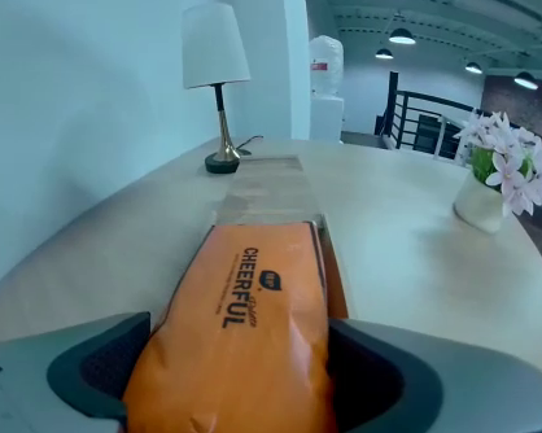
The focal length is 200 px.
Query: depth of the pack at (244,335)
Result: Roughly 72 millimetres from the viewpoint.
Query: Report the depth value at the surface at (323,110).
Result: Approximately 1429 millimetres.
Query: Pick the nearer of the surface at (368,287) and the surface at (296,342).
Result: I'd say the surface at (296,342).
